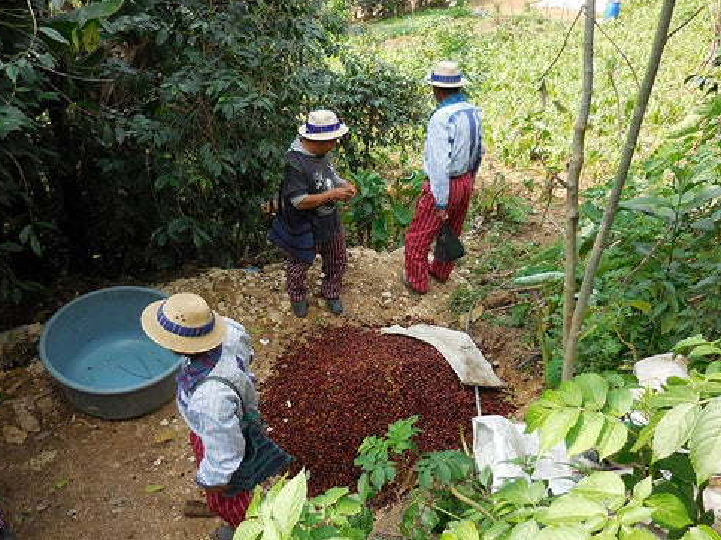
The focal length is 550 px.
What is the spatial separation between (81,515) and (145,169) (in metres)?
2.08

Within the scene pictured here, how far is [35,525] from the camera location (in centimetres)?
253

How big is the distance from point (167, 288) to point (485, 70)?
6484 mm

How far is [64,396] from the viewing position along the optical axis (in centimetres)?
316

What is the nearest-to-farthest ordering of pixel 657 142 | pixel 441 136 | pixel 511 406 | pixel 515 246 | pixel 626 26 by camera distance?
pixel 511 406 → pixel 441 136 → pixel 515 246 → pixel 657 142 → pixel 626 26

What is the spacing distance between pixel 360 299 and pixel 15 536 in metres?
2.46

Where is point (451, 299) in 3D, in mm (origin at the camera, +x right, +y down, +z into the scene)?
(683, 221, 4089)

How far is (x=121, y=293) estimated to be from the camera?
11.0 feet

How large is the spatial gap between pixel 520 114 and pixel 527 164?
1.03 metres

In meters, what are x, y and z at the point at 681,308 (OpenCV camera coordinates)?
(1.47, 0.18, 2.50)

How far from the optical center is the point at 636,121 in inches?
40.0

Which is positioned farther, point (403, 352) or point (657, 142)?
point (657, 142)

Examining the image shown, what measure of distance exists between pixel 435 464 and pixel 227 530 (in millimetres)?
1369

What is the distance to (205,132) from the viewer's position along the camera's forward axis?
11.2 ft

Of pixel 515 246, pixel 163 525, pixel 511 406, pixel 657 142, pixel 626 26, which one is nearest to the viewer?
pixel 163 525

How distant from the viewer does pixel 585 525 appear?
2.64 feet

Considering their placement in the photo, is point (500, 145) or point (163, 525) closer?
point (163, 525)

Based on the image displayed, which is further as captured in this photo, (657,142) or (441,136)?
(657,142)

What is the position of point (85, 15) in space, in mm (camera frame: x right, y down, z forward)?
(-1073, -992, 2175)

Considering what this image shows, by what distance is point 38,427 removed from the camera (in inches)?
118

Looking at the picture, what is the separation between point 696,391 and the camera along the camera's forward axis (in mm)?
846

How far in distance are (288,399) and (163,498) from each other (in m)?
0.82

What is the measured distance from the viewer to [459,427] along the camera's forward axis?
110 inches
